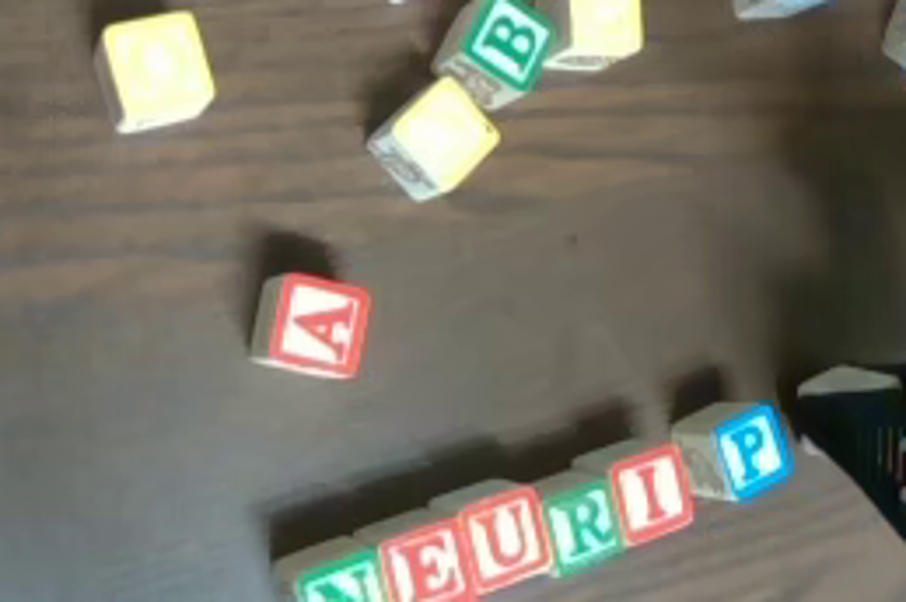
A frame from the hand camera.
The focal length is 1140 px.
- Any idea how wide the yellow cube at pixel (152,68) is?
[a] 90mm
[b] 32mm
[c] 54mm
- [b] 32mm
- In this picture, how far from the camera is the yellow cube at pixel (152,68)?
[a] 1450mm
[b] 183mm
[c] 727mm
[d] 364mm
- [d] 364mm
